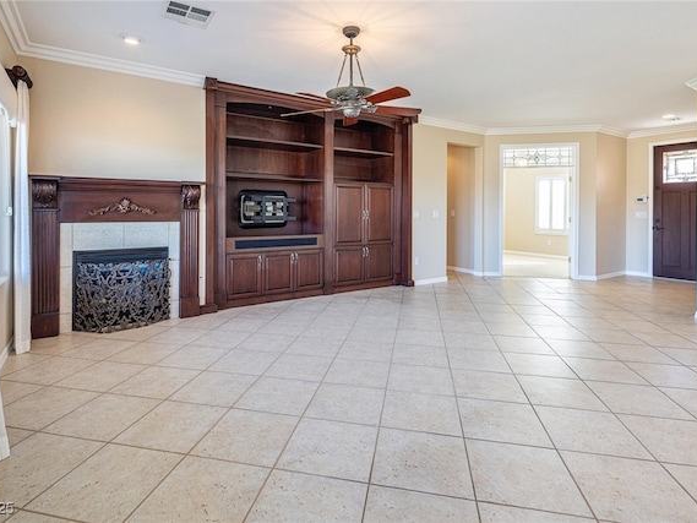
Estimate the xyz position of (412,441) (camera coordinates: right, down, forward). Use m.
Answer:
(0.32, 0.91, 2.18)

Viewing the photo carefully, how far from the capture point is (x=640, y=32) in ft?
12.4

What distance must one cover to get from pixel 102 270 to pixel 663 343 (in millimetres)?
5214

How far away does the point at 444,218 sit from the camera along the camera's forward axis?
24.3ft

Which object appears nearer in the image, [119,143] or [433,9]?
[433,9]

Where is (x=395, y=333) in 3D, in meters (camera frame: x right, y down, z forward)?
(0.45, 0.70, 4.18)

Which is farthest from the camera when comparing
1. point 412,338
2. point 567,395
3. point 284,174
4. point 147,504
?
point 284,174

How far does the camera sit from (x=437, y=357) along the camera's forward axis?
349cm

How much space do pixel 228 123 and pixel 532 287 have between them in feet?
17.1

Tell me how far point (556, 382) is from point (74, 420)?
299 centimetres

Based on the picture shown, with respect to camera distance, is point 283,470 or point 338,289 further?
point 338,289

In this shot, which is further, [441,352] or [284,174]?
[284,174]

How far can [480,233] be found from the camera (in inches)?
318

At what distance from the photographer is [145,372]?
121 inches

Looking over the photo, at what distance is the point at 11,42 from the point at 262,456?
4.09m

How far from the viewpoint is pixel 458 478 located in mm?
1882

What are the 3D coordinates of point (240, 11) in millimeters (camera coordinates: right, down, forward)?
(-841, -1947, 3344)

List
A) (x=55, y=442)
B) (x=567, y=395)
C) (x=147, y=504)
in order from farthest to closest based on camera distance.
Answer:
(x=567, y=395) > (x=55, y=442) > (x=147, y=504)

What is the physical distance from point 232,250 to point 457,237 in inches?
199

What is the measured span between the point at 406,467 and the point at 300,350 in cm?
179

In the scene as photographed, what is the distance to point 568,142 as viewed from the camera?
7.66 m

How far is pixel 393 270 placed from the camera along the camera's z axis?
6.95 m

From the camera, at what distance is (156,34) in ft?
12.3
